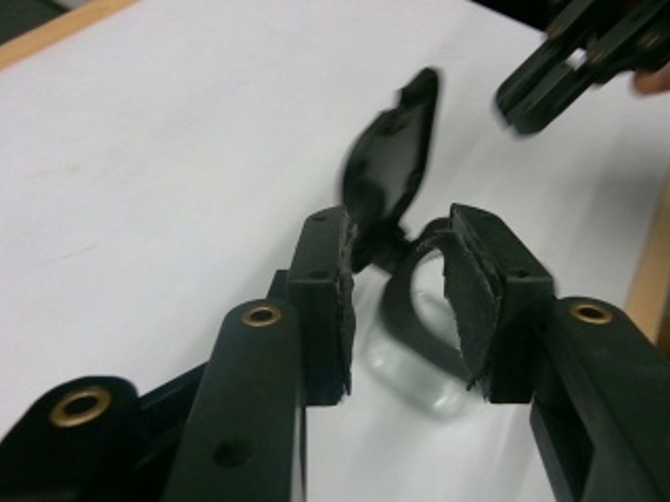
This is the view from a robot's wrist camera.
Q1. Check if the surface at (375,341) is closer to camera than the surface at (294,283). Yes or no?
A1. No

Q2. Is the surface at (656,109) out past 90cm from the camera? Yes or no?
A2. No

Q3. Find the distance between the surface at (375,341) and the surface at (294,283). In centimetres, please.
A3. 21.0

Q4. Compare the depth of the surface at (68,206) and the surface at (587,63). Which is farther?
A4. surface at (68,206)

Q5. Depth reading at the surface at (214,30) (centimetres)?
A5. 43.5

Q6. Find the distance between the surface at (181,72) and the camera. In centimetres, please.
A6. 39.7

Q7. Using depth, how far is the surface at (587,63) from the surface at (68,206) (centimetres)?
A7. 32.2

